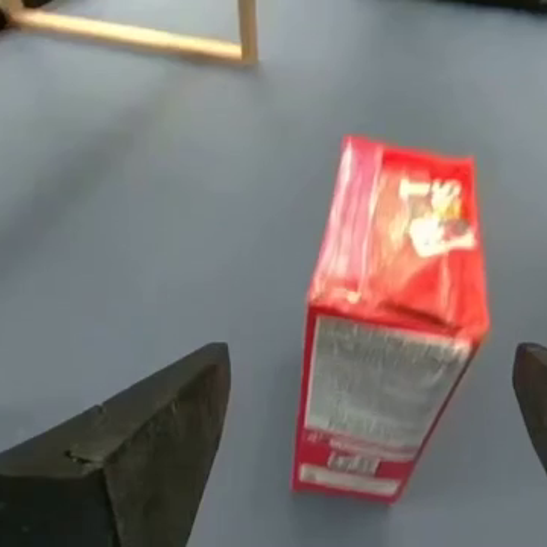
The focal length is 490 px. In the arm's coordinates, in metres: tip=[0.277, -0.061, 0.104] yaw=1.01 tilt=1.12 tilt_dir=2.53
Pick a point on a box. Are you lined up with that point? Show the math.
Box: at (397, 325)
Spot straight below the gripper: (328, 527)
Gap right in the image ≈ 0.005 m
Gap up in the image ≈ 0.007 m
Image right, in the arm's axes = (cos(yaw), sin(yaw)) = (cos(1.01), sin(1.01)) = (0.532, 0.847)
Image up, in the arm's axes = (-sin(yaw), cos(yaw)) = (-0.847, 0.532)
Move = gap right × image right + gap up × image up = 0.005 × (0.532, 0.847) + 0.007 × (-0.847, 0.532) = (-0.003, 0.008) m
New position = tip + move = (0.277, -0.061) + (-0.003, 0.008) = (0.274, -0.053) m
Length of the move = √((-0.003)² + 0.008²) = 0.009 m
Lined up (within 0.02 m)? 0.009 < 0.02, so yes
